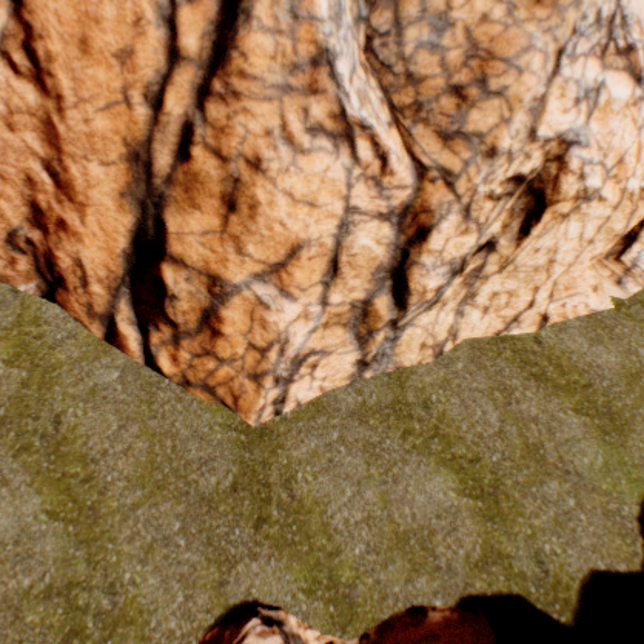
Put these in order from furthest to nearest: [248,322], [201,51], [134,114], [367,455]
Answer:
[367,455], [248,322], [134,114], [201,51]

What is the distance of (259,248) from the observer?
785 cm

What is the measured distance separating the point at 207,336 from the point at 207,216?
2193 millimetres

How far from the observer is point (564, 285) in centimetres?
1069

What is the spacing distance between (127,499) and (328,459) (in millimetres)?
3469

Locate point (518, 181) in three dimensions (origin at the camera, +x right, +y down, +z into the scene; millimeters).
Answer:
(3122, -2279, 7908)

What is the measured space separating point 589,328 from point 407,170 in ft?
21.1

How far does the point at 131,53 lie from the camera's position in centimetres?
695

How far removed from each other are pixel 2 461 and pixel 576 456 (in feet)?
33.6

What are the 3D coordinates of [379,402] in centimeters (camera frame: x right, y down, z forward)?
(108, 152, 969)

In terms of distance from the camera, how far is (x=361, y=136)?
7012 millimetres

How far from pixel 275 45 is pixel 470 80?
9.72ft

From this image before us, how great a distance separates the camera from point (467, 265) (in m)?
8.94

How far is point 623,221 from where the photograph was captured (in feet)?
31.6

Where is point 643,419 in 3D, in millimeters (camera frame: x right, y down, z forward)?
(6291, 1878, 10223)

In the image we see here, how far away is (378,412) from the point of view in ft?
31.4

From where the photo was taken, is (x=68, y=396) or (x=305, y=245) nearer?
(x=305, y=245)

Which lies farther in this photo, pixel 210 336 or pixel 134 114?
pixel 210 336

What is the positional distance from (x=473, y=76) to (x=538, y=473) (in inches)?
273

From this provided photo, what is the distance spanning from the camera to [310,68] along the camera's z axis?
659 cm

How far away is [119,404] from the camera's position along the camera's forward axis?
905 cm

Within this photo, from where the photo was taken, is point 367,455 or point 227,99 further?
point 367,455

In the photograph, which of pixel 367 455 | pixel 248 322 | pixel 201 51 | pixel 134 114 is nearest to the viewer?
pixel 201 51
